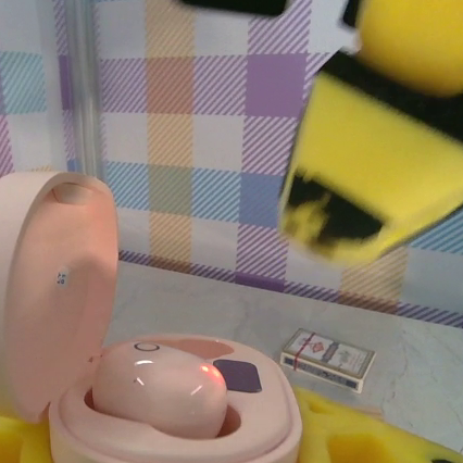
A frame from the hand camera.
The small printed box at pixel x=341, y=363: which way does the pink charging case at pixel x=33, y=286 have to move to get there, right or left?
right
quick depth q: does the pink charging case at pixel x=33, y=286 need to go farther from the cam or closer to the cam to get to the small printed box at pixel x=341, y=363?
farther
Up or down in the image: which way must the small printed box at pixel x=341, y=363 move to reach the pink charging case at pixel x=33, y=286?
up
